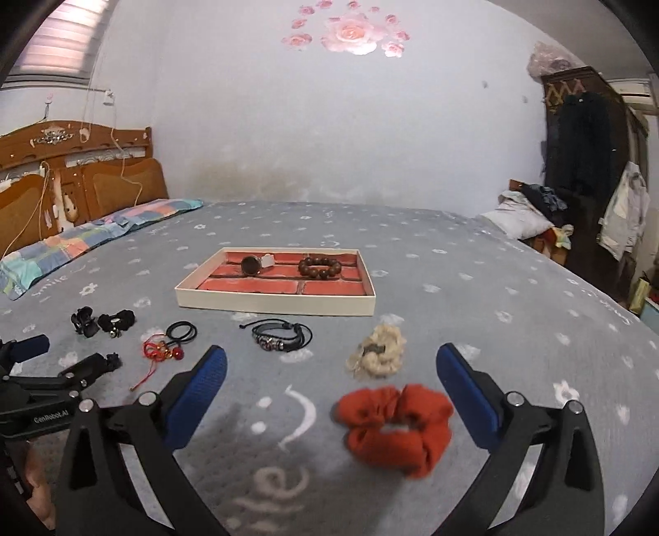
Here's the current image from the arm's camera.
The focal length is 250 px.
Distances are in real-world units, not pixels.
The segment joining point (285, 207) and point (237, 419) has a length of 1.29 metres.
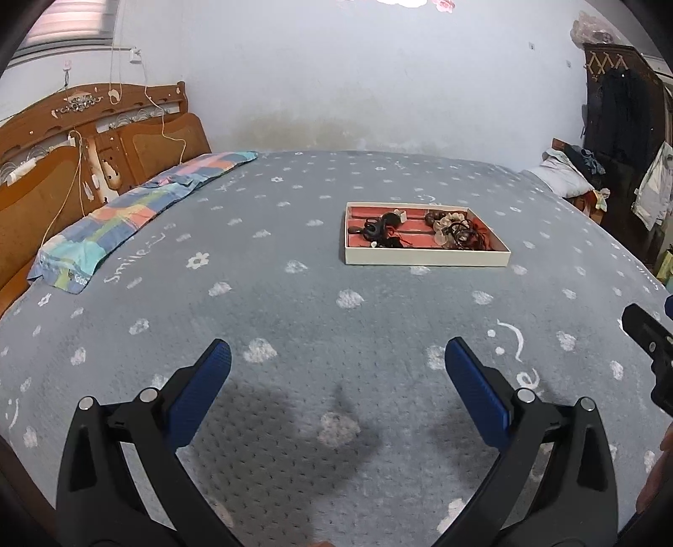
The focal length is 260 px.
The segment joining point (253, 116) and point (526, 365) has a length of 1.79 metres.
